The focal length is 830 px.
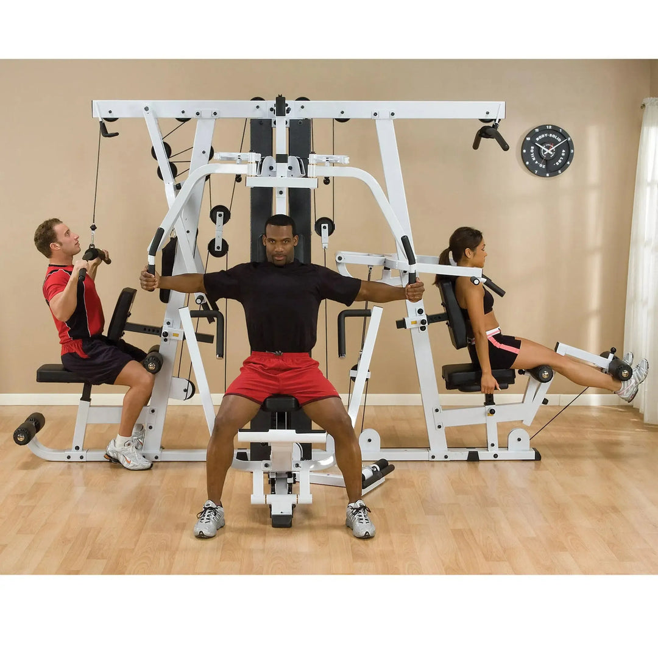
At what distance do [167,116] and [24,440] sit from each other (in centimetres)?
157

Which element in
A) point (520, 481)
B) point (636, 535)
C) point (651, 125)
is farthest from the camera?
point (651, 125)

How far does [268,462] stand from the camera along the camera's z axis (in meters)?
3.55

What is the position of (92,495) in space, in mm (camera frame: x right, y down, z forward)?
(-988, 695, 3461)

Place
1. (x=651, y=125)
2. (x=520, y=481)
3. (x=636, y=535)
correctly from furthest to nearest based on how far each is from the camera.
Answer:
(x=651, y=125), (x=520, y=481), (x=636, y=535)

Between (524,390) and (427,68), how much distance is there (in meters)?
1.96

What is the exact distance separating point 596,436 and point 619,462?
1.39ft

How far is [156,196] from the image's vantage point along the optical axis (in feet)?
15.4

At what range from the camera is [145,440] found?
3889 mm

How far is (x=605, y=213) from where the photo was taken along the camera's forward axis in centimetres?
477

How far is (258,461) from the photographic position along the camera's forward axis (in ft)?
11.2

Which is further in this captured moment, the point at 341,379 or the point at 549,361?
the point at 341,379

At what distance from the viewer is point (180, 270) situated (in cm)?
378

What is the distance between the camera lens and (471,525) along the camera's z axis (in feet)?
10.3

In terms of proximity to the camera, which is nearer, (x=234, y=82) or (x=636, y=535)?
(x=636, y=535)

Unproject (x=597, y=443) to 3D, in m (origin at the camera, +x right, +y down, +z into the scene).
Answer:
(1.36, 0.58, 4.17)

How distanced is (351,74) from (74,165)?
1.65m

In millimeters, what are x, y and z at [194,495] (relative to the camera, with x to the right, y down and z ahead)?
(-567, 698, 3475)

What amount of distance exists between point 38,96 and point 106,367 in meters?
1.84

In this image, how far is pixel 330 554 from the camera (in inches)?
113

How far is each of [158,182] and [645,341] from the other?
113 inches

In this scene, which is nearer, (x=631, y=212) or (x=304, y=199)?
(x=304, y=199)

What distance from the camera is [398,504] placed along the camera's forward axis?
336 cm
